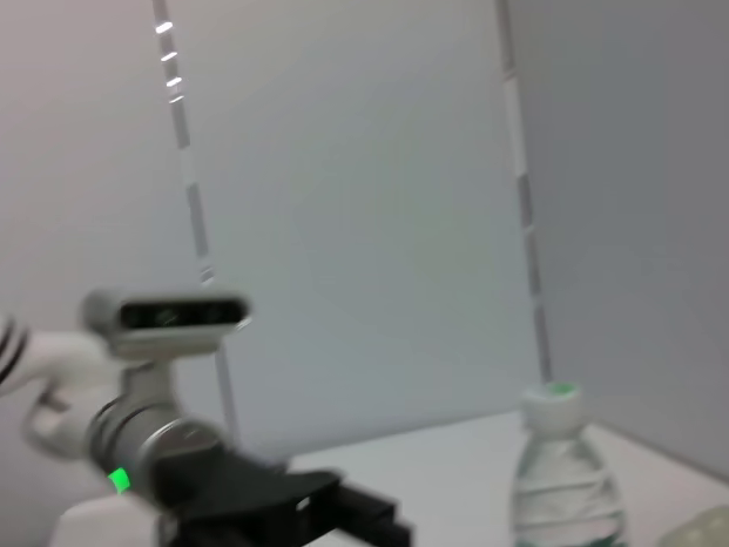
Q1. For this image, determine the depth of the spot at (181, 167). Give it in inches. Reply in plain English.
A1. Along the camera's viewing axis, the spot at (181, 167) is 31.9 inches out.

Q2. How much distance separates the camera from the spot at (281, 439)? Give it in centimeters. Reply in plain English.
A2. The distance from the camera to the spot at (281, 439) is 86.4 centimeters.

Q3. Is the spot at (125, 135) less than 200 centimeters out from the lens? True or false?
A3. true

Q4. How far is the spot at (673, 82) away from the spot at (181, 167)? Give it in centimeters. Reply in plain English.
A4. The estimated distance from the spot at (181, 167) to the spot at (673, 82) is 51.4 centimeters.

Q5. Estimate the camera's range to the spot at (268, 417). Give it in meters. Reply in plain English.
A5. Along the camera's viewing axis, the spot at (268, 417) is 0.859 meters out.

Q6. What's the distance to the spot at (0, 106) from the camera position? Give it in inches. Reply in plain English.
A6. The spot at (0, 106) sits 30.0 inches from the camera.

